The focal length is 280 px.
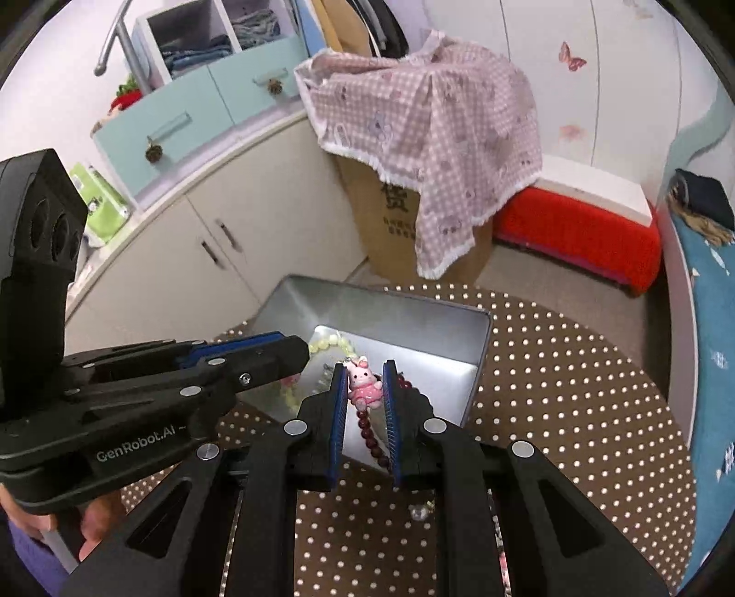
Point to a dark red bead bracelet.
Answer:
(368, 432)

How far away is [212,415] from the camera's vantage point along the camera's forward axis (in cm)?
7.5

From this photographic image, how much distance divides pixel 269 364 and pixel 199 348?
0.043 metres

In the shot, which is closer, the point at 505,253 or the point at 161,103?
the point at 161,103

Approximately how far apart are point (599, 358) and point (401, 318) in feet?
0.525

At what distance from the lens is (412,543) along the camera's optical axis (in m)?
0.125

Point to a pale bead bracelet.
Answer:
(329, 345)

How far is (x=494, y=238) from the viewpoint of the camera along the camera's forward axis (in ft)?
4.043

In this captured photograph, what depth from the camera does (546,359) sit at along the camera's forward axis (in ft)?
0.571

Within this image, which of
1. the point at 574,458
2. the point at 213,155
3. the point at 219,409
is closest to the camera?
the point at 219,409

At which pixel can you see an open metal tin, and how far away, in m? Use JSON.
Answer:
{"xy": [391, 317], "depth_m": 0.185}

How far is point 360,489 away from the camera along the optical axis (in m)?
0.156

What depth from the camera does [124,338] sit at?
557 mm

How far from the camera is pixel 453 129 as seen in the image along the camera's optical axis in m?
0.551

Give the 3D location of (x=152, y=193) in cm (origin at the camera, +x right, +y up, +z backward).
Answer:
(-57.9, 31.1, -58.0)

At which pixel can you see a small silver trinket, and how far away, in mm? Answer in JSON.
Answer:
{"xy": [421, 512], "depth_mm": 136}

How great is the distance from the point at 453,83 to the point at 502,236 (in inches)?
30.34

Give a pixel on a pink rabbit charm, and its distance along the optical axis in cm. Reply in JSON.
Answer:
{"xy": [363, 384], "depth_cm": 12.6}

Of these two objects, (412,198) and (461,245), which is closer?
(461,245)

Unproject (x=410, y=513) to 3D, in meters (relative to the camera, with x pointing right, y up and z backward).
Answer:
(0.030, -0.127, -0.139)

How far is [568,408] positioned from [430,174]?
1.914 ft

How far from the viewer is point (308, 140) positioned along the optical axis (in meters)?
0.787
